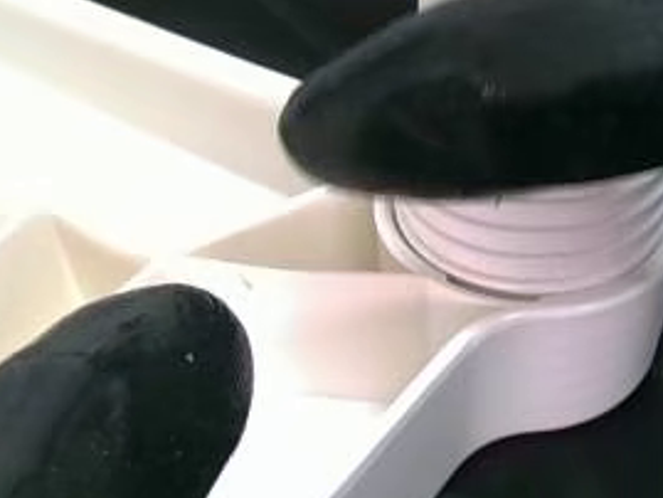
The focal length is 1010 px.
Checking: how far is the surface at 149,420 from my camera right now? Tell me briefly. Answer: That's 3.1 in.
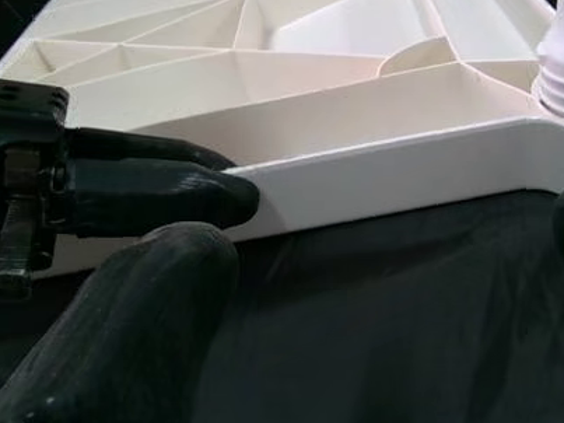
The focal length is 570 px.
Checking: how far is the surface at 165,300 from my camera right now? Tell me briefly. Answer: That's 3.0 in.
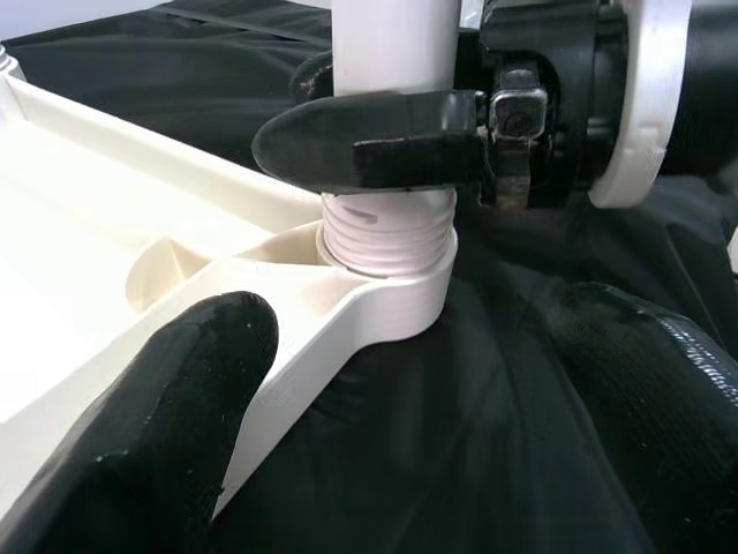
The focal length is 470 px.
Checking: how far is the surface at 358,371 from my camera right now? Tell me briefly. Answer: That's 7.4 in.
